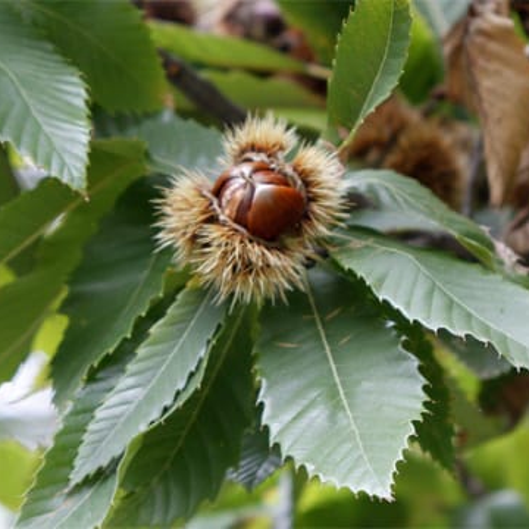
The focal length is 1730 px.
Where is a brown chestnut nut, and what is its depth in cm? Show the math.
Position in the image: (259, 199)
Edge pixels: (219, 178), (300, 219)
Apparent span = √((300 − 219)² + (219 − 178)²) = 91 px
True span ≈ 2.7 cm
Depth = focal length × true span ÷ apparent span = 1730 × 2.7 ÷ 91 = 51.3 cm
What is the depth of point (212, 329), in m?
0.511
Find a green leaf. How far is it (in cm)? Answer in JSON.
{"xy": [36, 287], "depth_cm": 57.8}
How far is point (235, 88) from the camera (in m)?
0.746
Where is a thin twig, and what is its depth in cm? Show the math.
Position in the image: (200, 91)
Edge pixels: (159, 52), (241, 122)
Apparent span = √((241 − 159)² + (122 − 52)²) = 108 px
True span ≈ 4.2 cm
Depth = focal length × true span ÷ apparent span = 1730 × 4.2 ÷ 108 = 67.3 cm
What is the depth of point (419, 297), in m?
0.494
